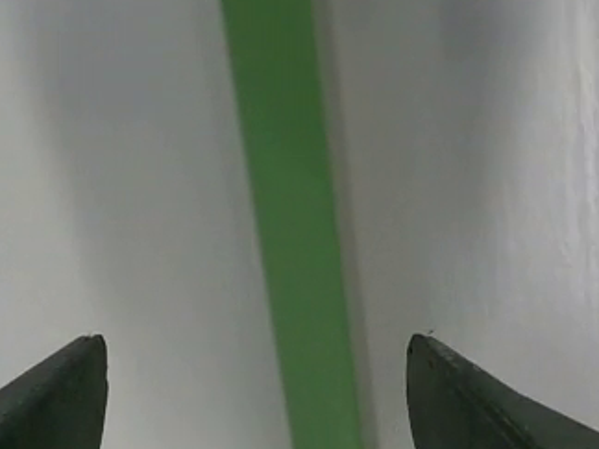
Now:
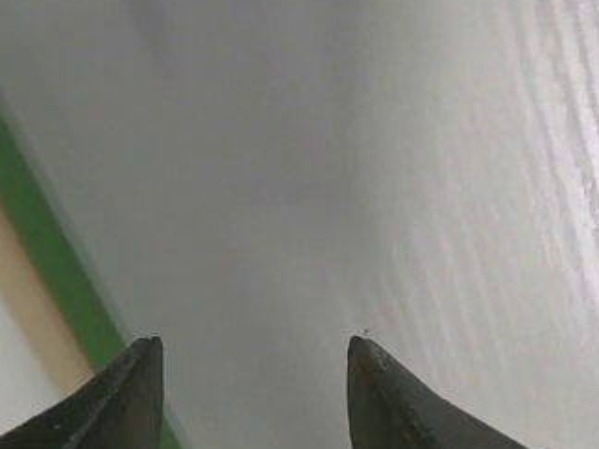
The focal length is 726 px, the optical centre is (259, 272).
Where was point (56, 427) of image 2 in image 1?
on the gripper
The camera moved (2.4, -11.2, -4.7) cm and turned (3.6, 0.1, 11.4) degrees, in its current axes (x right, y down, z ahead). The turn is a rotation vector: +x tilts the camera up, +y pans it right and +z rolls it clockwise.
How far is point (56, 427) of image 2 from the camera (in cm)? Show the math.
In image 1: it moves with the camera, so can't triangulate
Depth by eye ≈ 9.6 cm
